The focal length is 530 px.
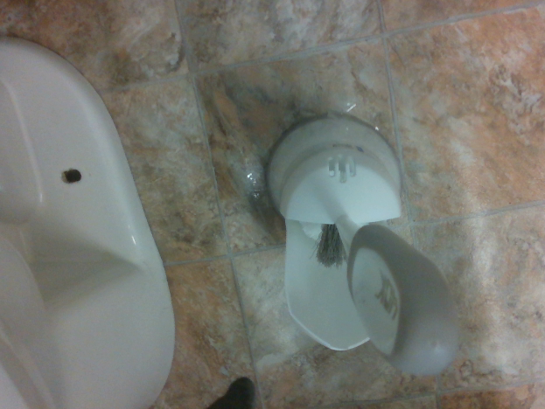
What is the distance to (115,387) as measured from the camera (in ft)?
1.683

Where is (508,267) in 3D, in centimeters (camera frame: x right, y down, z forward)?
(24.8, 6.7, 56.2)

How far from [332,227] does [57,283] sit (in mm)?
264

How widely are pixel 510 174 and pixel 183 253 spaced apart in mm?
354

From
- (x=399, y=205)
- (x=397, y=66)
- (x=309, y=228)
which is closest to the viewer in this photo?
(x=399, y=205)

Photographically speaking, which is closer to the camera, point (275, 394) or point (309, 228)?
point (309, 228)

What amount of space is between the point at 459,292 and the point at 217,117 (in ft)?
1.044

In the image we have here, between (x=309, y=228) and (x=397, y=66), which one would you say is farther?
(x=397, y=66)

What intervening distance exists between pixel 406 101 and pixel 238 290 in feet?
0.888

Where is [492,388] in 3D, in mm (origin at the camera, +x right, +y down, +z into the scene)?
(242, 203, 592)

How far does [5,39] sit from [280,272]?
375mm

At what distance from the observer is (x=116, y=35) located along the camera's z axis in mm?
546

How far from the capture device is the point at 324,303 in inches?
17.06

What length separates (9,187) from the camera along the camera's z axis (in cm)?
55.9

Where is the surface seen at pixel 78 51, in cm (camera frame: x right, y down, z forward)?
(-20.1, -15.8, 55.4)

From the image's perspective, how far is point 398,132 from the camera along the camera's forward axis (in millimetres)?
543

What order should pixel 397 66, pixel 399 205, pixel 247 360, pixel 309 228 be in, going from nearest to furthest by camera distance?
1. pixel 399 205
2. pixel 309 228
3. pixel 397 66
4. pixel 247 360

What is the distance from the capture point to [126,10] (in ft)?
1.771

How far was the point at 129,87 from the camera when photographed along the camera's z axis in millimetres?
556

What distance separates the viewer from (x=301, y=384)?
0.611 meters

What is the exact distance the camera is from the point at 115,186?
0.564m

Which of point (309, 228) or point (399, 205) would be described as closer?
point (399, 205)

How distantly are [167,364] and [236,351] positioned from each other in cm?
8.0
